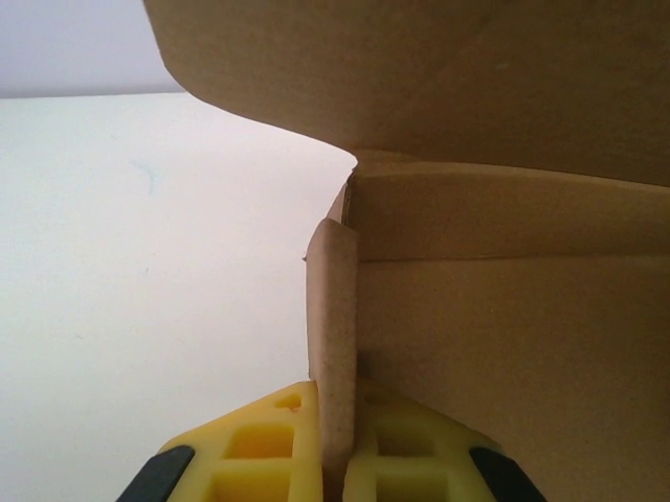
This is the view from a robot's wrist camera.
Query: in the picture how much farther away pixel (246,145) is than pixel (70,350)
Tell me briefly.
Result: 11.0 cm, approximately.
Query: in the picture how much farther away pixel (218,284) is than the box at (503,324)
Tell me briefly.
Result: 17.4 cm, approximately.
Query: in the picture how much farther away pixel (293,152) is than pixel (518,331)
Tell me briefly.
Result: 25.2 cm, approximately.
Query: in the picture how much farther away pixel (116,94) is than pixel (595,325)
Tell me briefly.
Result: 33.8 cm, approximately.
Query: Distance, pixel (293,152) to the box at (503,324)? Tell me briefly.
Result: Around 29.4 cm, point to point.
